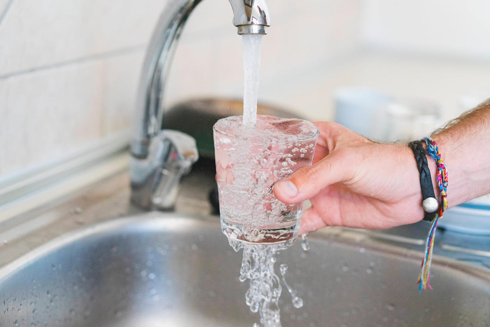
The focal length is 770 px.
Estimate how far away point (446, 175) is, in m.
0.620
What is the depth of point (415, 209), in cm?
64.0
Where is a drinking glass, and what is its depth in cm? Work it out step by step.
Pixel: (260, 175)
Edge pixels: (251, 242), (268, 116)
Size in the image = sqrt((268 - 251)^2 + (242 - 116)^2) = 127 px
Physical size ≈ 8.9 cm
Depth = focal length * physical size / size in the image = 770 * 8.9 / 127 = 54.0 cm
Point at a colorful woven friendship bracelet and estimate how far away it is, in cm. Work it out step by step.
Pixel: (439, 215)
Edge pixels: (426, 288), (434, 141)
Size in the image = sqrt((434 - 426)^2 + (288 - 141)^2) = 147 px
Physical size ≈ 11.9 cm
Depth = focal length * physical size / size in the image = 770 * 11.9 / 147 = 62.3 cm
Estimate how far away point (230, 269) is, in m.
0.718
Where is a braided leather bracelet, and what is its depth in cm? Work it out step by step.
Pixel: (425, 181)
Edge pixels: (417, 140), (432, 220)
Size in the image = sqrt((432 - 417)^2 + (220 - 140)^2) = 81 px
Physical size ≈ 6.5 cm
Depth = focal length * physical size / size in the image = 770 * 6.5 / 81 = 61.8 cm
